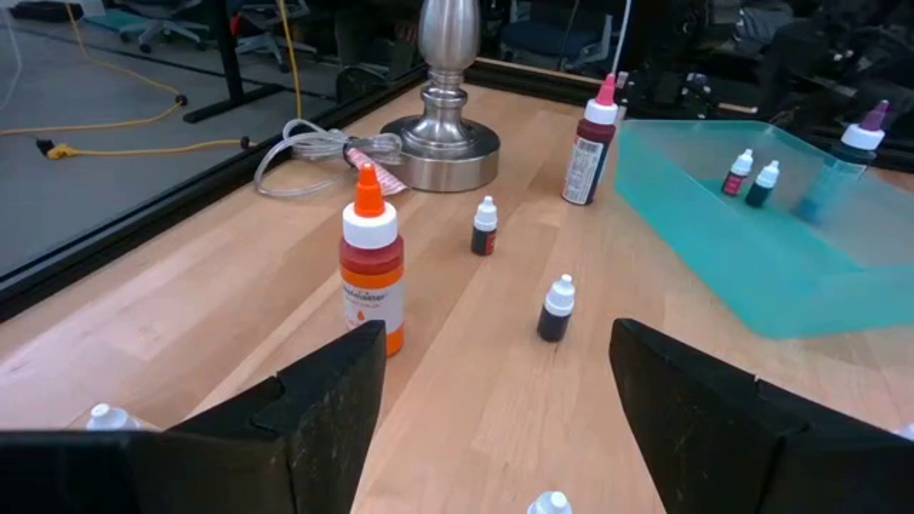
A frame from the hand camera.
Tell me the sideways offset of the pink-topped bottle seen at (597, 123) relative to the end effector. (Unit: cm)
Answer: 10.9 cm to the right, more or less.
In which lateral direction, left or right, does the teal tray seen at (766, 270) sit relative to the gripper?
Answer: Right, as far as I can tell.
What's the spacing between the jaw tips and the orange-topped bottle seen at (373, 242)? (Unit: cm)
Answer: About 13.8 cm.
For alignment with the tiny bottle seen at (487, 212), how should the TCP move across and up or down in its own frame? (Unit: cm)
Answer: To line the gripper up with the tiny bottle seen at (487, 212) in its own frame, it should move 0.9 cm to the right and 3.0 cm down.
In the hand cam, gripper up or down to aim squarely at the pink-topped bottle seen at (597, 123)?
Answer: Up.
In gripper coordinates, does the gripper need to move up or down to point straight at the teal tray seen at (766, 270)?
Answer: In gripper coordinates, pointing straight at the teal tray seen at (766, 270) requires the gripper to move down.
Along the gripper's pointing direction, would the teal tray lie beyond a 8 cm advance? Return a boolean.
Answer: True
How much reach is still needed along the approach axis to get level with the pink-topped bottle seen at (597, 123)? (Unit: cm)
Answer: About 32.7 cm along the axis.
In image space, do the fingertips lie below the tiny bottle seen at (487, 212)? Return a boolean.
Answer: True.
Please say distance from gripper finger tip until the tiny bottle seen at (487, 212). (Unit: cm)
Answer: The tiny bottle seen at (487, 212) is 25.6 cm away.
